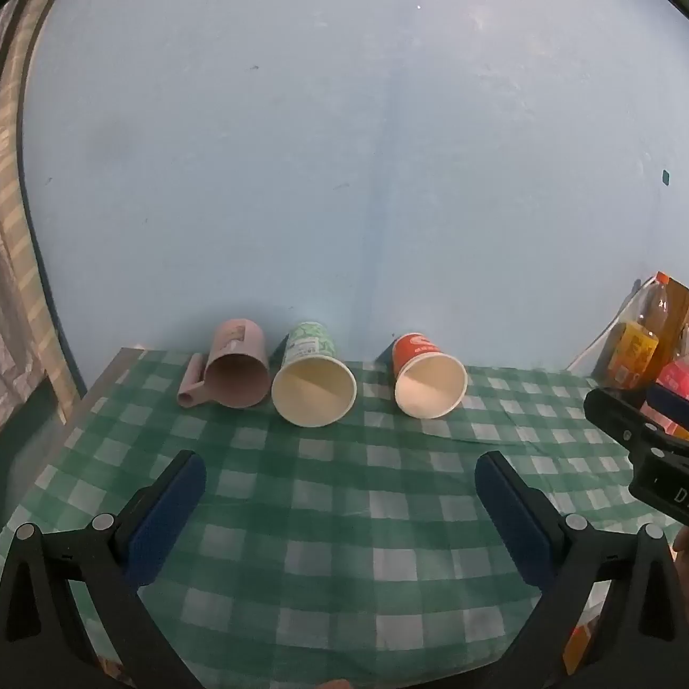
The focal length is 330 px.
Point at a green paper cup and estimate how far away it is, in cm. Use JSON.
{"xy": [313, 383], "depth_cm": 35.1}
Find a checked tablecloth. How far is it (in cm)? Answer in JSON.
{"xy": [341, 530], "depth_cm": 24.4}
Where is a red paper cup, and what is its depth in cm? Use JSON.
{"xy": [429, 378], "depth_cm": 37.9}
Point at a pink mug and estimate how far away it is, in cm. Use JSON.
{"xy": [235, 366], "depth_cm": 37.8}
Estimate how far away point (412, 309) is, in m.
0.440
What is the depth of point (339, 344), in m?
0.460
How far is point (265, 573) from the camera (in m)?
0.201
